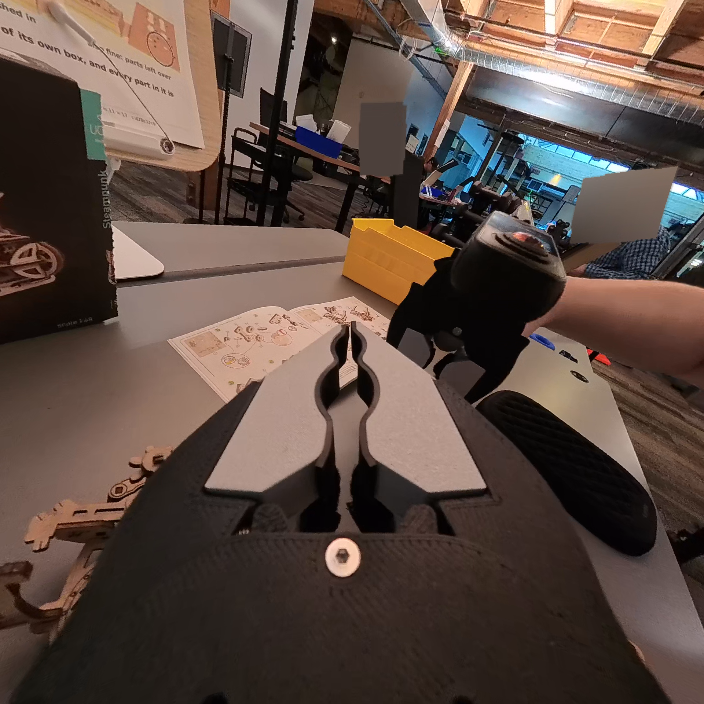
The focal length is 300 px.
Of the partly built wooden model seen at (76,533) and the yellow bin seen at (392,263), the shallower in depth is the partly built wooden model.
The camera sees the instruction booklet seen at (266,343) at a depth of 30.3cm.
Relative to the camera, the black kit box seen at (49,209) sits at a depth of 19.1cm.
